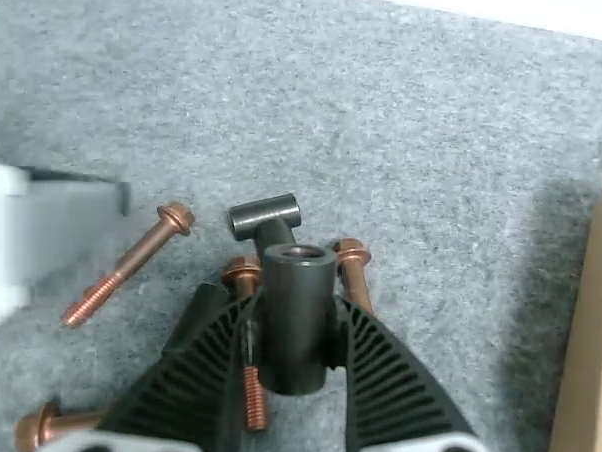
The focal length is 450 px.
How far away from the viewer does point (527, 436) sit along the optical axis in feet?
0.570

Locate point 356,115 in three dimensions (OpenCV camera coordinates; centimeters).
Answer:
(3.7, -7.3, 29.6)

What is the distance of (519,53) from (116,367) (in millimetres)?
345

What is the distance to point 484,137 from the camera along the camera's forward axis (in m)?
0.282

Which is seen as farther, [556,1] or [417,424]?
[556,1]

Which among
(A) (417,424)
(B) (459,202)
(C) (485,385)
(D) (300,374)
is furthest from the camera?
(B) (459,202)

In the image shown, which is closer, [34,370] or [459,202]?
[34,370]

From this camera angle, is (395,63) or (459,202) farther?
(395,63)

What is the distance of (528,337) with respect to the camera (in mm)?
199

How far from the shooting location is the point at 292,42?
353 mm

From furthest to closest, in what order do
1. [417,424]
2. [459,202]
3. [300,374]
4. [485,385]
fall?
1. [459,202]
2. [485,385]
3. [300,374]
4. [417,424]

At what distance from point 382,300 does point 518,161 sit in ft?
0.434

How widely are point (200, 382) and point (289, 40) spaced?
0.316 meters

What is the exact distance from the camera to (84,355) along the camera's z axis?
0.196 m

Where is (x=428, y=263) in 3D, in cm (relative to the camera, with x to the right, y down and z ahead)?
(6.4, 1.9, 22.3)

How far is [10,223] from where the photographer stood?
4.35 inches

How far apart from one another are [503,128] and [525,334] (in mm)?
146

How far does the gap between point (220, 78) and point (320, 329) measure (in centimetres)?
25.0

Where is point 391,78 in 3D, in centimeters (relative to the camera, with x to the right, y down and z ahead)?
(6.5, -10.6, 32.2)

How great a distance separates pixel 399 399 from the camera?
8.9cm

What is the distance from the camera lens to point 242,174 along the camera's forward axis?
263 mm

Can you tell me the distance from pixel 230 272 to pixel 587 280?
163 millimetres

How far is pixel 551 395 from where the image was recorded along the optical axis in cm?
18.3
